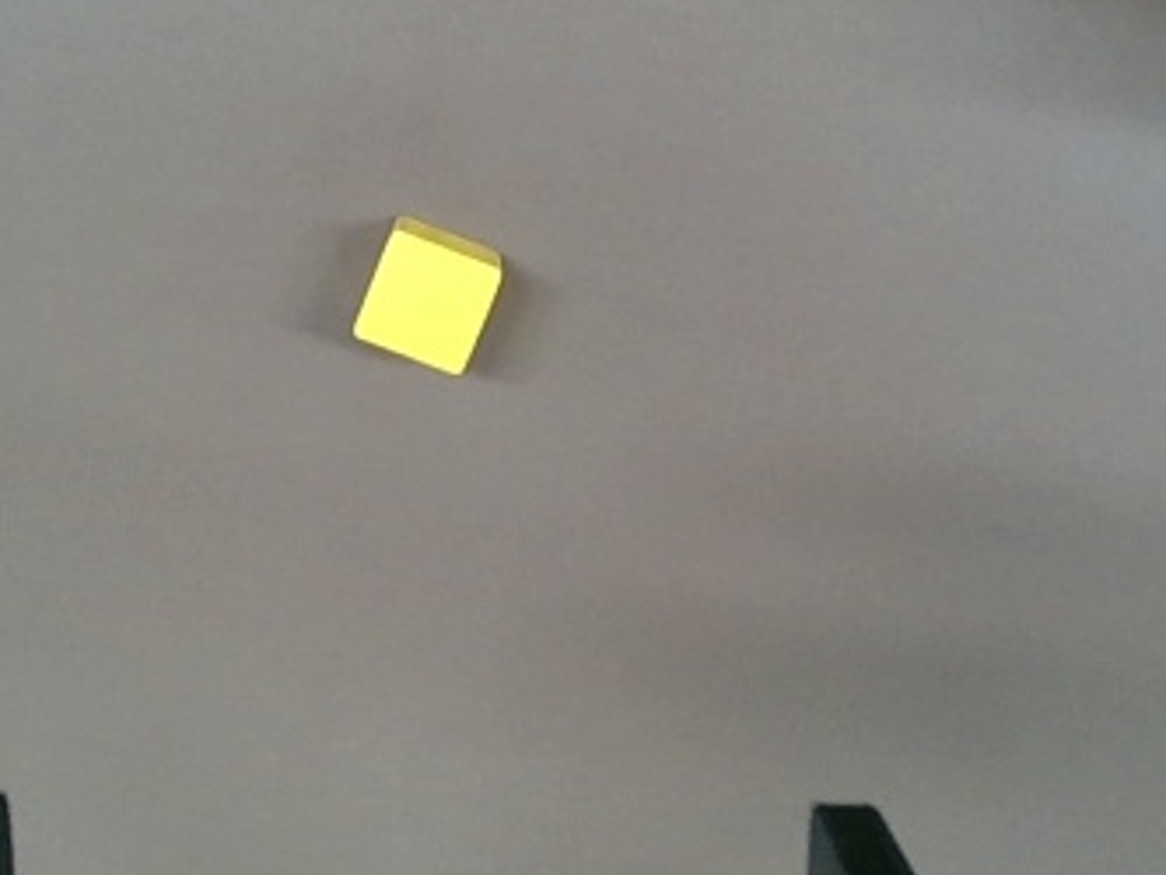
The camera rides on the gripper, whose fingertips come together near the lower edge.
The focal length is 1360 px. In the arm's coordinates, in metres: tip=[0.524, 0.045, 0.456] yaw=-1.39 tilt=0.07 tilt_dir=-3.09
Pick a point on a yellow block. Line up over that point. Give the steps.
Yellow block: at (428, 295)
Where the gripper would land: (485, 306)
Offset right in the image ≈ -0.024 m
Offset up in the image ≈ 0.004 m
Image right, in the arm's axes = (cos(yaw), sin(yaw)) = (cos(-1.39), sin(-1.39)) = (0.180, -0.984)
Image up, in the arm's axes = (-sin(yaw), cos(yaw)) = (0.984, 0.180)
Move = offset right * image right + offset up * image up = -0.024 * (0.180, -0.984) + 0.004 * (0.984, 0.180) = (0.000, 0.024) m
Target = tip + move = (0.524, 0.045) + (0.000, 0.024) = (0.524, 0.069) m
Length of the move = sqrt(0.000^2 + 0.024^2) = 0.024 m
Lined up already (within 0.02 m)? 0.024 >= 0.02, so no
